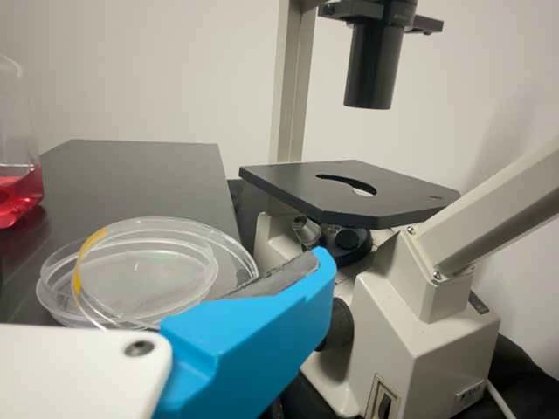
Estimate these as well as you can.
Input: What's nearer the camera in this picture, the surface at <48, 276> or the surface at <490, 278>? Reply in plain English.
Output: the surface at <48, 276>
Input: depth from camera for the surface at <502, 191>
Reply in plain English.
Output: Somewhere near 252 millimeters.
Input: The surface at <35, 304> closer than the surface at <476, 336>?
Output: Yes.
